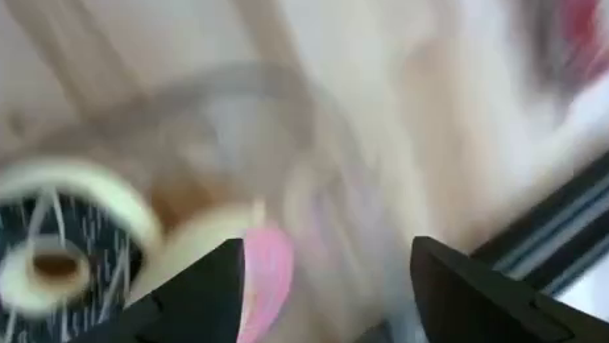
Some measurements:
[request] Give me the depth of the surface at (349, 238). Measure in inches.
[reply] approx. 9.7in
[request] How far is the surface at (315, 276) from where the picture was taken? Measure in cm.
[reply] approx. 24.3cm
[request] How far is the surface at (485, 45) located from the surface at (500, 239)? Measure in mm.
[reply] approx. 133mm
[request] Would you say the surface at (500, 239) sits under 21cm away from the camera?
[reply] no
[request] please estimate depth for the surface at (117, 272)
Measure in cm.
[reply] approx. 16.3cm
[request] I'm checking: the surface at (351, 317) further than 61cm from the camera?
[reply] no
